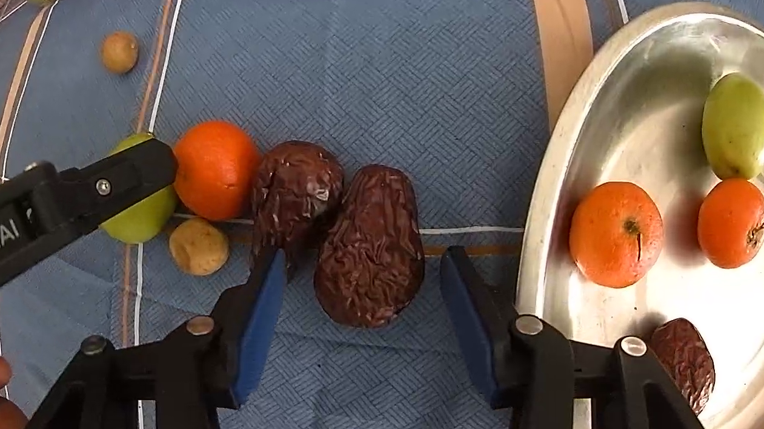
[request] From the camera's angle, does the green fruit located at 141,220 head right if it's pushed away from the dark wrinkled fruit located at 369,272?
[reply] no
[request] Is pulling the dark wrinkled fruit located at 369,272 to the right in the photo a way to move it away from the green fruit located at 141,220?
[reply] yes
